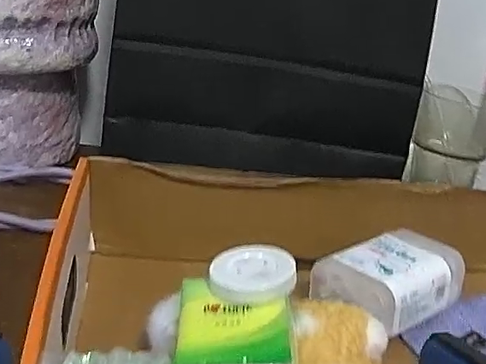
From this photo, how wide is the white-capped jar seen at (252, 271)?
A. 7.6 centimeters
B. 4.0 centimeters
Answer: B
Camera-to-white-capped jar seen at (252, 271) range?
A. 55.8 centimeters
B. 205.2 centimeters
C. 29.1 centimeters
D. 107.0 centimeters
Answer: C
